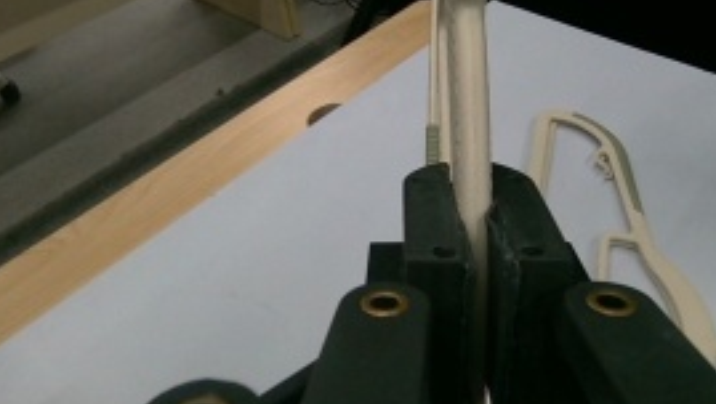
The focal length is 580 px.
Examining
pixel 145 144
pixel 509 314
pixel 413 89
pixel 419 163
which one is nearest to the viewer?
pixel 509 314

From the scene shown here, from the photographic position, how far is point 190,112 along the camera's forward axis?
1.602m

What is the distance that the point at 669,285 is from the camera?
0.368m

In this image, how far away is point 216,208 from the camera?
18.89 inches

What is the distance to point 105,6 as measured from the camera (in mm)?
1397

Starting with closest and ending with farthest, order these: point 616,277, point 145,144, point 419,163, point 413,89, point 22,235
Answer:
1. point 616,277
2. point 419,163
3. point 413,89
4. point 22,235
5. point 145,144

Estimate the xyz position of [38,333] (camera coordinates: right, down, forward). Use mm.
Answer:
(-220, 91, 419)

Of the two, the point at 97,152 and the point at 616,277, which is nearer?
the point at 616,277

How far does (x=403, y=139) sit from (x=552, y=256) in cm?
43.5

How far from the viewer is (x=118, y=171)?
1.475m

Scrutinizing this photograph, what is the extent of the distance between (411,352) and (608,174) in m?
0.429

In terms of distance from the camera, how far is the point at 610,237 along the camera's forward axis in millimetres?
399

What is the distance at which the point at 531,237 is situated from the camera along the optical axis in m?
0.081

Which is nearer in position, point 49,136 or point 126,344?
point 126,344

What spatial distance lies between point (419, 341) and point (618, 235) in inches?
14.92

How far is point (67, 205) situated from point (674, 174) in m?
1.351

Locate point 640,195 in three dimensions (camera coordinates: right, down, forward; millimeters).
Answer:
(216, -5, 426)

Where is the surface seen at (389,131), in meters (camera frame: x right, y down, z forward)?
(0.029, -0.063, 0.516)

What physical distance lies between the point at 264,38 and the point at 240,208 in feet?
4.761

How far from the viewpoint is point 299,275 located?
0.422m

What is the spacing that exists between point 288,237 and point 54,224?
1.127 meters

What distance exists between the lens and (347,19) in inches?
72.01

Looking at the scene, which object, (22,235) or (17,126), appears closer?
(22,235)
